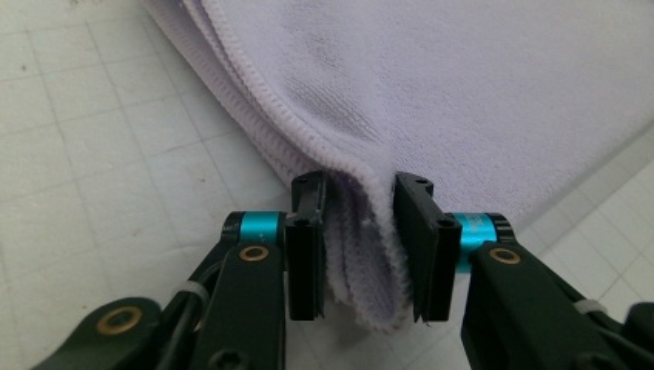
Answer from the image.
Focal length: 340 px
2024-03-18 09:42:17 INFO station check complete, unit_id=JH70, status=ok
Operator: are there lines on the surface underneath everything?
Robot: yes, faint grid lines
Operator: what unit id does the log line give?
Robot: it's JH70
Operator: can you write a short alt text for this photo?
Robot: a black robot gripper pinches the corner of a folded pale purple cloth on a white surface with grid lines.
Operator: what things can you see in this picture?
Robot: there's a pale lavender cloth, a black gripper with blue parts, and a whitish surface marked with grid lines.
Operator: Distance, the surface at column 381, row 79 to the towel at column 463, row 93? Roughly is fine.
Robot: 43mm
